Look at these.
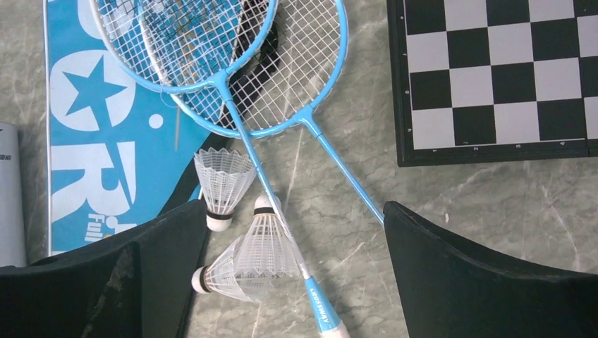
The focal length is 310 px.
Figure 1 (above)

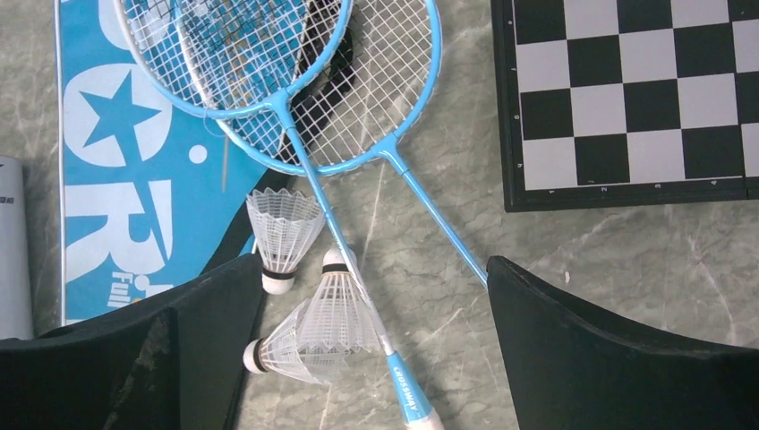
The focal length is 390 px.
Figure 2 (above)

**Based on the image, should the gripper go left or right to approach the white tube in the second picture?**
left

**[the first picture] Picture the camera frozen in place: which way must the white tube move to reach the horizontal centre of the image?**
right

